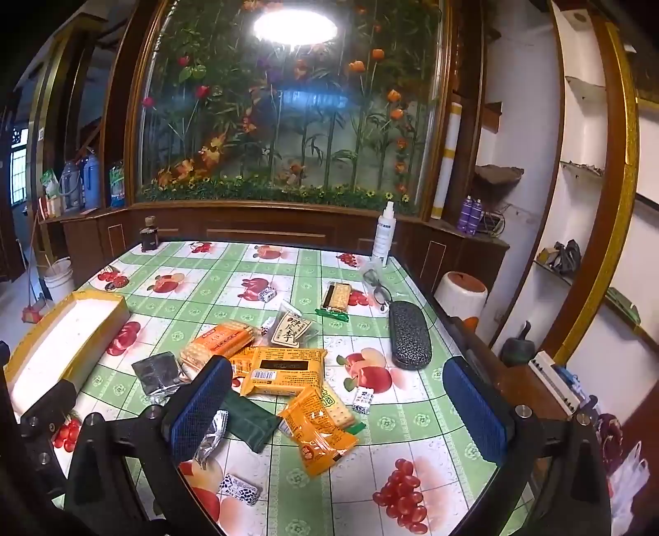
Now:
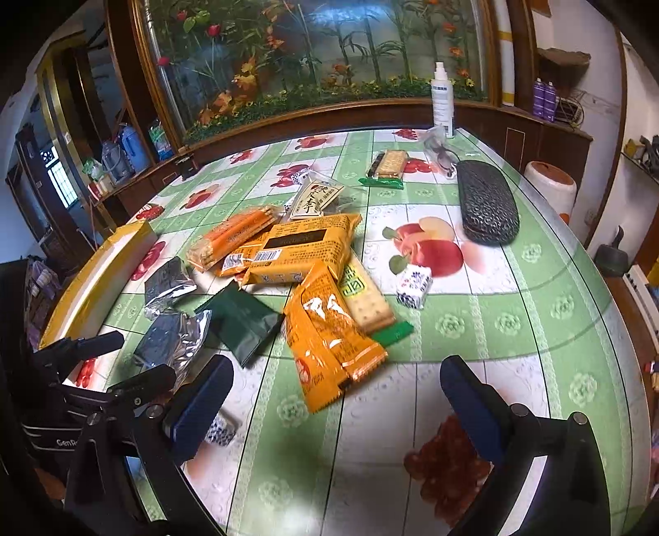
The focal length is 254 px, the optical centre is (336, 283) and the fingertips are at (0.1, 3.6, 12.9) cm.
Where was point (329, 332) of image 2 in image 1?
[323, 430]
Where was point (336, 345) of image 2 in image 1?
[328, 437]
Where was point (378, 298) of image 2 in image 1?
[344, 409]
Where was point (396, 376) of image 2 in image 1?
[358, 453]
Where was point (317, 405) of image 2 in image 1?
[315, 472]
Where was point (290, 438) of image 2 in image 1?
[300, 495]
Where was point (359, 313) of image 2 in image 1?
[334, 418]
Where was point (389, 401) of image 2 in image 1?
[357, 467]
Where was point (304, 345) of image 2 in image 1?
[309, 438]
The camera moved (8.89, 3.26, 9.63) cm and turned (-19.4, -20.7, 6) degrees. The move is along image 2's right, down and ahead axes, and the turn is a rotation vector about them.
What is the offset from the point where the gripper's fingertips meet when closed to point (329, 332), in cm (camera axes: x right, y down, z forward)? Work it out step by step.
Match in image 1: (323, 430)
Lens distortion: large, but it has little effect on this depth
With the camera's turn undone = (323, 430) rotated by (19.4, 20.7, -6) degrees = (424, 331)
Shift in x = 424 - 329 = 95 px
Pixels from centre = 424 - 336 = 88 px
Depth = (focal length * move right - pixels from centre * move ahead) / shift = (254 * 8.89 - 88 * 9.63) / 95 = (2258.06 - 847.44) / 95 = 1410.62 / 95 = 14.8 cm
Right of the camera = (x - centre x) * depth / focal length = (329 - 336) * 14.8 / 254 = -0.4 cm
Down from the camera = (y - centre y) * depth / focal length = (332 - 283) * 14.8 / 254 = 2.9 cm
From the fingertips = (right, down, depth) - fingertips = (-0.4, 2.9, 14.8) - (0.1, 3.6, 12.9) = (-0.5, -0.7, 1.9) cm
Is that point where the fingertips would close? no
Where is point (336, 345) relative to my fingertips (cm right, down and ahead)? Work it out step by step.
Match in image 1: (328, 437)
Lens distortion: large, but it has little effect on this depth
With the camera's turn undone = (328, 437) rotated by (19.4, 20.7, -6) degrees = (430, 337)
Shift in x = 430 - 336 = 94 px
Pixels from centre = 430 - 336 = 94 px
Depth = (focal length * move right - pixels from centre * move ahead) / shift = (254 * 8.89 - 94 * 9.63) / 94 = (2258.06 - 905.22) / 94 = 1352.84 / 94 = 14.4 cm
Right of the camera = (x - centre x) * depth / focal length = (336 - 336) * 14.4 / 254 = 0.0 cm
Down from the camera = (y - centre y) * depth / focal length = (345 - 283) * 14.4 / 254 = 3.5 cm
From the fingertips = (right, down, depth) - fingertips = (0.0, 3.5, 14.4) - (0.1, 3.6, 12.9) = (-0.1, -0.1, 1.5) cm
Is that point where the fingertips would close? no
